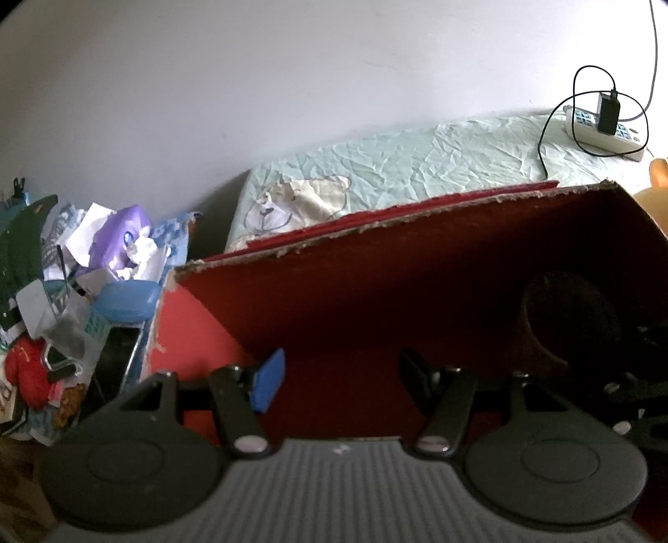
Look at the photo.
the spot at (120, 308)/the spot at (472, 87) farther from lens	spot at (472, 87)
the spot at (533, 364) distance to camera (centimeters)	16.5
the spot at (568, 101) range from camera (centimeters)	42.8
the spot at (580, 125) vs the spot at (369, 385) nearer	spot at (369, 385)
true distance the spot at (196, 302) to the spot at (369, 385) (centimeters)	13.9
camera range to the spot at (196, 302) (centimeters)	17.8
measured distance the spot at (568, 101) to the spot at (533, 364) (centimeters)	58.5
